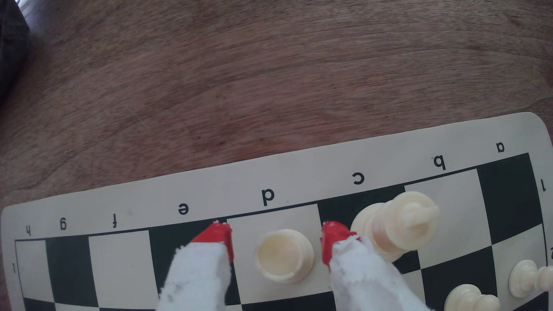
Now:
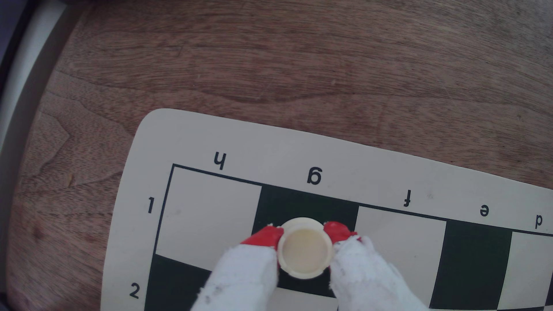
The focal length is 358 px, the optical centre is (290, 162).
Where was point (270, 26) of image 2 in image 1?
[37, 127]
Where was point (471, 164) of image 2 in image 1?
[163, 171]
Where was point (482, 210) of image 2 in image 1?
[181, 209]
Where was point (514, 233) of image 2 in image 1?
[232, 220]
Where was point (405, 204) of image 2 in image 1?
[115, 225]
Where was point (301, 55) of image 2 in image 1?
[50, 141]
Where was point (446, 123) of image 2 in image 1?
[137, 144]
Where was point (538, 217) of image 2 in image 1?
[267, 191]
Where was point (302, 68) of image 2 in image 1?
[51, 151]
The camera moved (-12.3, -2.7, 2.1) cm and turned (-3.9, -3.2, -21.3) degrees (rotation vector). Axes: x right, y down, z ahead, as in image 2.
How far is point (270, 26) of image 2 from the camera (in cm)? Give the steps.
Match in image 1: (37, 127)
Lens distortion: too large to triangulate
Estimated depth ≈ 15.3 cm
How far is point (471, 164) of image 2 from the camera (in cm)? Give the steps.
Match in image 1: (163, 171)
Lens distortion: too large to triangulate
Estimated depth ≈ 13.5 cm
